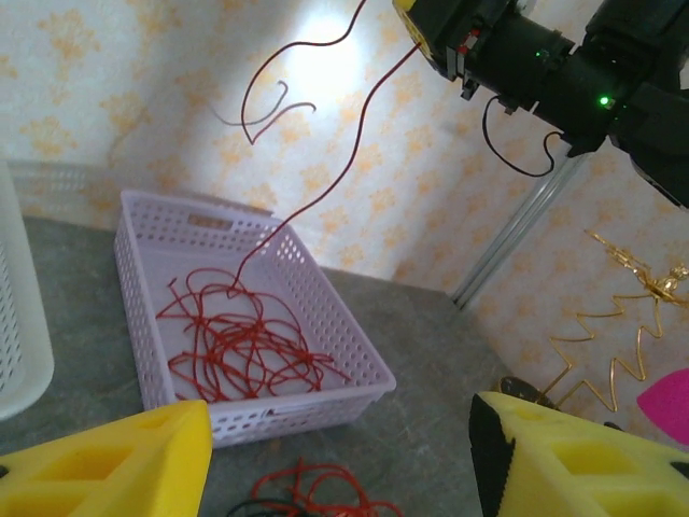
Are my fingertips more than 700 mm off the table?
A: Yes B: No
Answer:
B
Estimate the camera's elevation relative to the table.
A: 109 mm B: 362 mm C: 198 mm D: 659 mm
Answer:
B
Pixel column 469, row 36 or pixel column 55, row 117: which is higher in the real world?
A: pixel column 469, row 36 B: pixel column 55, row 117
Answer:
A
